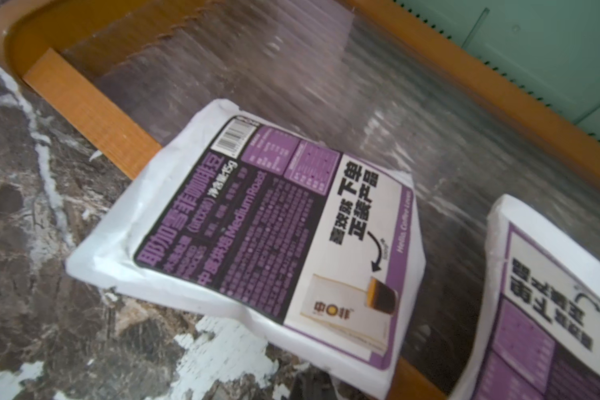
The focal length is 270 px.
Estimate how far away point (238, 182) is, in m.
0.11
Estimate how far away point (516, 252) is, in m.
0.11
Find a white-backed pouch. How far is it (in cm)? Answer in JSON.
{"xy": [260, 229], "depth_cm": 10.2}
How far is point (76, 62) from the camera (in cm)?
13.8
